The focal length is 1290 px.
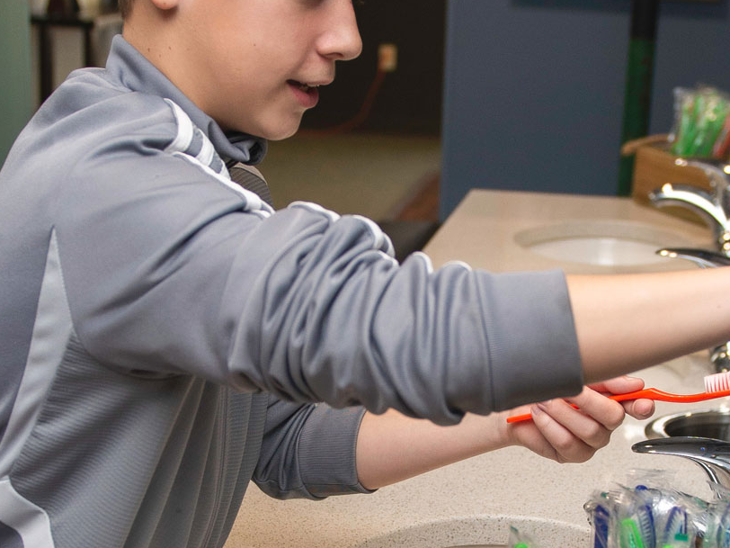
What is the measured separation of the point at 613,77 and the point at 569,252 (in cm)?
144

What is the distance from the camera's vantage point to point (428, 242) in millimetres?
2488

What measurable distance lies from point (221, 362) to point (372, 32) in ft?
25.2

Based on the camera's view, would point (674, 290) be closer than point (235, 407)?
Yes

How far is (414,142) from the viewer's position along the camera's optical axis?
8006 millimetres

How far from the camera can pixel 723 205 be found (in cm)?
190

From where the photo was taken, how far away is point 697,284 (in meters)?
0.72

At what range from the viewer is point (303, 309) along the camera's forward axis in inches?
27.4

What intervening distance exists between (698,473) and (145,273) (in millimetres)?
799

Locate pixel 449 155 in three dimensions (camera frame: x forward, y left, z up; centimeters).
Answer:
(405, -27, 37)

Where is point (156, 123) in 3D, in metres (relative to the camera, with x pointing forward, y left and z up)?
(0.83, 0.13, 0.10)

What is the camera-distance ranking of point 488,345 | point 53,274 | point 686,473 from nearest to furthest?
point 488,345 → point 53,274 → point 686,473

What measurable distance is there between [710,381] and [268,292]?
0.57 meters

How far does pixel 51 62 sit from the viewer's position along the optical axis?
176 inches

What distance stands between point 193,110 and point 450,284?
0.98 feet

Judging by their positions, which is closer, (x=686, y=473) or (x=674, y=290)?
(x=674, y=290)

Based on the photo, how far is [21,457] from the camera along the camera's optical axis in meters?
0.89

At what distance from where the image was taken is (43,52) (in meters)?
4.46

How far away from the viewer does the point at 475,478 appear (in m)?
1.34

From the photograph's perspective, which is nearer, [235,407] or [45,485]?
[45,485]

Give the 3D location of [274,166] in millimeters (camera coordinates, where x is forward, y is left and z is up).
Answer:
(7189, 504, 604)

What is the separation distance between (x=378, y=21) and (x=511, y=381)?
768cm

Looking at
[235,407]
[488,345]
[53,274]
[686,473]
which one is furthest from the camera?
[686,473]
